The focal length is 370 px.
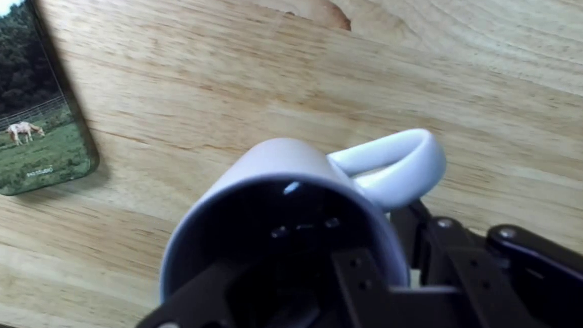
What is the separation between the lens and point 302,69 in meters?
0.23

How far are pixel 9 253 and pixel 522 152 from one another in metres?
0.37

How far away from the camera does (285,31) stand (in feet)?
0.74

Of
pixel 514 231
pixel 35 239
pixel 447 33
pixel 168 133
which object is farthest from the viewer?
pixel 35 239

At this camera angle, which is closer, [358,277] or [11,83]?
[358,277]

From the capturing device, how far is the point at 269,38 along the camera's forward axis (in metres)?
0.23

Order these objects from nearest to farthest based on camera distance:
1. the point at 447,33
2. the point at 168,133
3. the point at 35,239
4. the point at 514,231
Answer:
the point at 514,231
the point at 447,33
the point at 168,133
the point at 35,239

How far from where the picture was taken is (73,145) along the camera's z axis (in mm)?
242

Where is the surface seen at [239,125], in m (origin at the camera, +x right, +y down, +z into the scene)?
(-0.034, -0.025, 0.242)

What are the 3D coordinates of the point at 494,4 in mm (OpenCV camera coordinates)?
(120, -94, 215)

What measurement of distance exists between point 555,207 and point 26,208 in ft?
1.20

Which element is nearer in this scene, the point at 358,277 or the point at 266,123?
the point at 358,277

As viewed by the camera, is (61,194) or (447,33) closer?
(447,33)

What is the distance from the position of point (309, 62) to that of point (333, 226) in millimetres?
136

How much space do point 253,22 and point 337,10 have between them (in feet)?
0.17

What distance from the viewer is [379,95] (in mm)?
232

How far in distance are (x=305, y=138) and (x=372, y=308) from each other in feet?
0.56

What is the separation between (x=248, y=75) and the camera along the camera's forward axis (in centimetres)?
23.3

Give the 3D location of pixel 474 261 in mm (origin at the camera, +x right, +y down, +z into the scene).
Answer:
(49, 26, 97)

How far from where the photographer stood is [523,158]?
23.8 centimetres

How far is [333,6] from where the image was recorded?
220 millimetres

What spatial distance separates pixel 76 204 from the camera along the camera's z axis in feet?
0.86

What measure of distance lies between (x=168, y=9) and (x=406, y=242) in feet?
0.62
